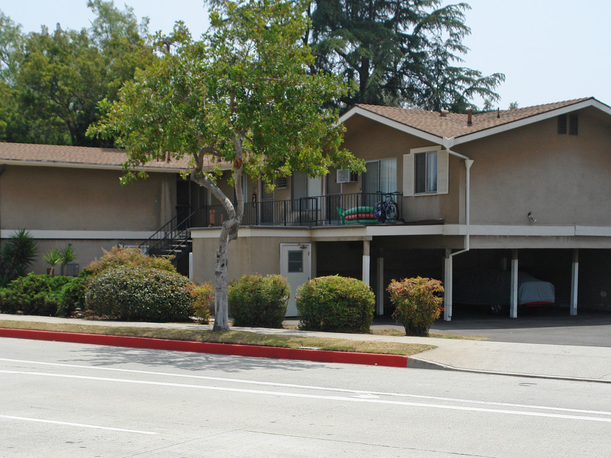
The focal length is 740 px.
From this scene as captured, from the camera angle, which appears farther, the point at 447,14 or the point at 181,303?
the point at 447,14

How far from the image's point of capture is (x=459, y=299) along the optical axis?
25.9 metres

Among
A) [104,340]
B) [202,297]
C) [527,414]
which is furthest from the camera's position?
[202,297]

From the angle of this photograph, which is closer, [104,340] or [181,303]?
[104,340]

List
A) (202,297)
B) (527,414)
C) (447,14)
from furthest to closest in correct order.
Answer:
(447,14), (202,297), (527,414)

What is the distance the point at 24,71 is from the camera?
39081 millimetres

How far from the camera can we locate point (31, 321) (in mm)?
19255

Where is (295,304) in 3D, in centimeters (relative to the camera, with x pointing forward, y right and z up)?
(2096, -28, -215)

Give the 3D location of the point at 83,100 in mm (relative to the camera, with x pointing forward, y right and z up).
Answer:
(39913, -12125, 7014)

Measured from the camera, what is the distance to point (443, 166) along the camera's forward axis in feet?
70.6

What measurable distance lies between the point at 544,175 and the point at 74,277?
48.8ft

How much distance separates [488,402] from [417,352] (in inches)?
151

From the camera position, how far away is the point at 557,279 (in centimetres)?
2845

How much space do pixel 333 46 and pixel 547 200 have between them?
15834 millimetres

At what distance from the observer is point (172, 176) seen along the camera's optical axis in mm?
29521

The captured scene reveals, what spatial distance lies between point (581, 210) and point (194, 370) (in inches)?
639

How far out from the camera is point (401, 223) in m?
22.1

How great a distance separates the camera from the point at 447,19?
125 ft

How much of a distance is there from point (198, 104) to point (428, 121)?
962 centimetres

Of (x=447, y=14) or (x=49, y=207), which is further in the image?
(x=447, y=14)

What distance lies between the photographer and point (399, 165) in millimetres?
23002

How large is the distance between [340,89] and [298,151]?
1636 millimetres

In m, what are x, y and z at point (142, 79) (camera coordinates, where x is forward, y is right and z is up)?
(15.79, -3.51, 3.22)
